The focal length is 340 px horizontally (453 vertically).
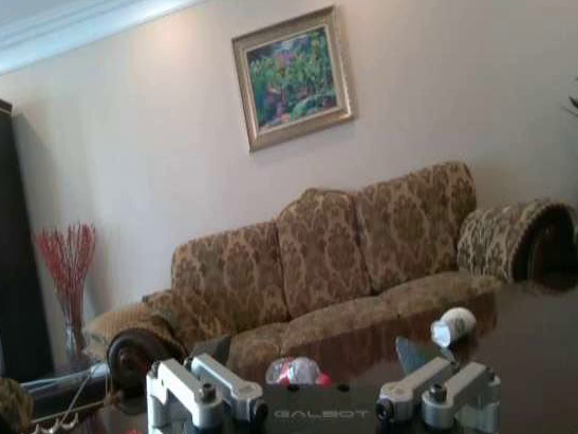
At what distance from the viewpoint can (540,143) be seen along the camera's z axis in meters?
2.459

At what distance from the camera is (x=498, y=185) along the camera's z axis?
247.6 cm

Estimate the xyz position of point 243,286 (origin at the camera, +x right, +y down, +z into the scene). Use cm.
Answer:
(-29.9, 34.2, 224.3)

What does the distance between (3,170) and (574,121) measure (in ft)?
13.816

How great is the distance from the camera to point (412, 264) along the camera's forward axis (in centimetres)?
211.7

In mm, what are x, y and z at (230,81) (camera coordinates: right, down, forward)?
(-450, -782, 2681)

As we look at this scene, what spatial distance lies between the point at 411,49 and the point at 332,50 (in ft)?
1.933

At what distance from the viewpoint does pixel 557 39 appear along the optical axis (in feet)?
8.099

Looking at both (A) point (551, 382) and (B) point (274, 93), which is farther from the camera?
(B) point (274, 93)

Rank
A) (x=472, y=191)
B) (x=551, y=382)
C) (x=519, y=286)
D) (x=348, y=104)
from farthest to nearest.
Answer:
(x=348, y=104), (x=472, y=191), (x=519, y=286), (x=551, y=382)

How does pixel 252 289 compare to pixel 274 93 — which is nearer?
pixel 252 289

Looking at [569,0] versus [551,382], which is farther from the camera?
[569,0]

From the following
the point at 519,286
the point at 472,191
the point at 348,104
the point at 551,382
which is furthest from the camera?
the point at 348,104

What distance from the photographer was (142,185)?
2707 millimetres

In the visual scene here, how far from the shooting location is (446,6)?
8.390 ft

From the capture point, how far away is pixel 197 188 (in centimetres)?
267.0

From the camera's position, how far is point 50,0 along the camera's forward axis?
9.001 feet

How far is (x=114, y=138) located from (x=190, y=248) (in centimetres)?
102.6

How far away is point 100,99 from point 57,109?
0.372 m

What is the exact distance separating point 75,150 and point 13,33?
2.888 ft

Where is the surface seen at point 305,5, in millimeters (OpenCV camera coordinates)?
(128, -1210, 2656)

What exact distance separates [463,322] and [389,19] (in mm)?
2201

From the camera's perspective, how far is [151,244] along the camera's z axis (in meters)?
2.677
